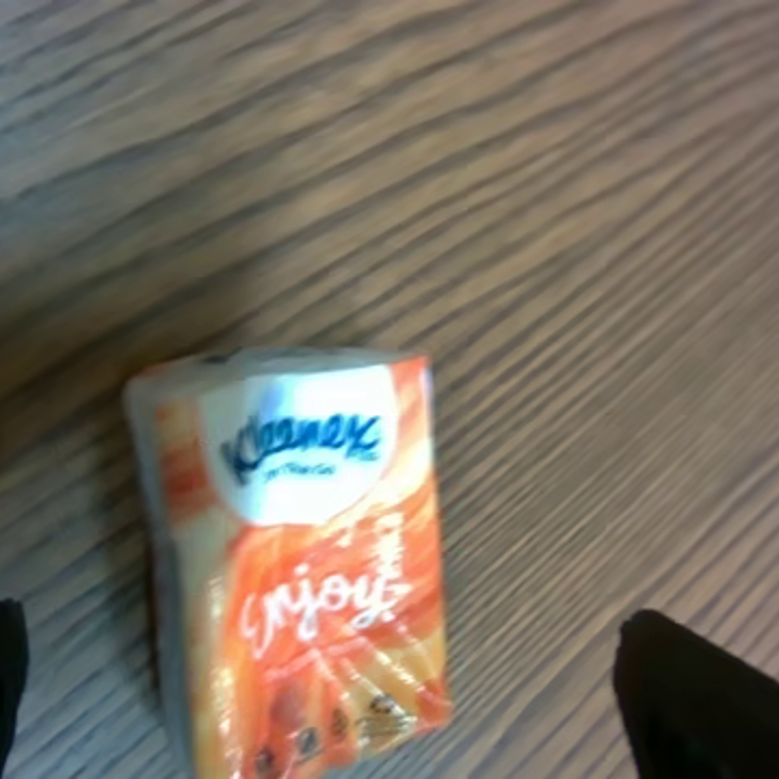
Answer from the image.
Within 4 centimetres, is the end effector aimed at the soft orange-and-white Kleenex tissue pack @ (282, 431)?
Yes.
